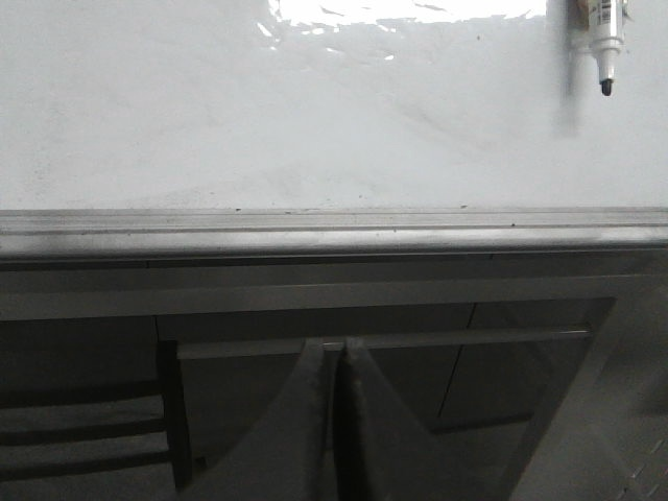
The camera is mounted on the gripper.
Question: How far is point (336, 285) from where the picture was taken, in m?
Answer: 0.267 meters.

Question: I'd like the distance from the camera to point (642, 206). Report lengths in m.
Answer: 0.273 meters.

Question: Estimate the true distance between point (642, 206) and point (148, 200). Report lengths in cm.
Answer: 24.9 centimeters.

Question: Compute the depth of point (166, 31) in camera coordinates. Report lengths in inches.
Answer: 9.5 inches.

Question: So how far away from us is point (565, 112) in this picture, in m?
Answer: 0.270 meters.

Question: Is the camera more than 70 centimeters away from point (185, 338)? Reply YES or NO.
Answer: NO.

